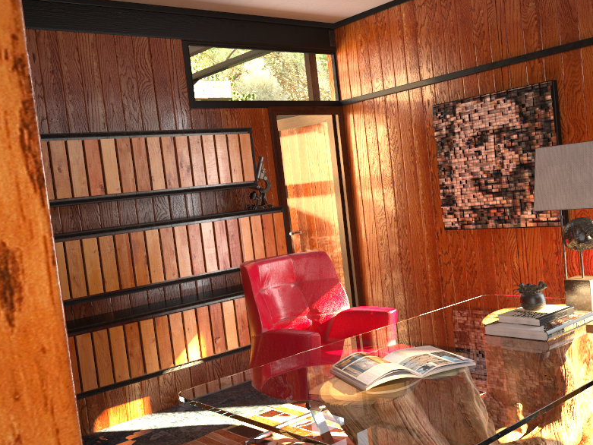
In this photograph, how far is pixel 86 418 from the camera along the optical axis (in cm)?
401

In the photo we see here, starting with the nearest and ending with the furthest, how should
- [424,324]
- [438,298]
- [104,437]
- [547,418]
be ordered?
[547,418]
[424,324]
[104,437]
[438,298]

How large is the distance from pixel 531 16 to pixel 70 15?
2752 millimetres

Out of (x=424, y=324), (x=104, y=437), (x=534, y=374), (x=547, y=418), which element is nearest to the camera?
(x=534, y=374)

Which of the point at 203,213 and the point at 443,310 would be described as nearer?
the point at 443,310

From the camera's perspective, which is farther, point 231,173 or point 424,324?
point 231,173

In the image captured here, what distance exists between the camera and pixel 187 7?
177 inches

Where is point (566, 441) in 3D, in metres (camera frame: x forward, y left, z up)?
(2.57, -1.05, -0.85)

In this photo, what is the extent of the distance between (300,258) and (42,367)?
10.5 ft

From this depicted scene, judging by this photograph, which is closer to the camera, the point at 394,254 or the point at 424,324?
the point at 424,324

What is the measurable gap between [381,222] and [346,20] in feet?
5.21

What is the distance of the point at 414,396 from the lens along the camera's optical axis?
2.04 meters

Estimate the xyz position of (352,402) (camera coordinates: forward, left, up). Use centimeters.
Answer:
(204, -17, -55)

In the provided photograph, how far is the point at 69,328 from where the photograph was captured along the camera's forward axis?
3.70 meters

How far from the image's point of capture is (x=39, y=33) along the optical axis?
393cm

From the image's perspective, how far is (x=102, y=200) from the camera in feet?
12.5

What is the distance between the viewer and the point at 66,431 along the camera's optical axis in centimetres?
49

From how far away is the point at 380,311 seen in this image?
3348 mm

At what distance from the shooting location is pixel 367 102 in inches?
204

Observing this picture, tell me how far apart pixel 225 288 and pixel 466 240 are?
66.3 inches

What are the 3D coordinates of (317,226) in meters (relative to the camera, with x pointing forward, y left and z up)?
(5.66, -0.17, -0.04)

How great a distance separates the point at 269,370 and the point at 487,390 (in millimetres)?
868

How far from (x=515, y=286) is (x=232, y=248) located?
1.85m
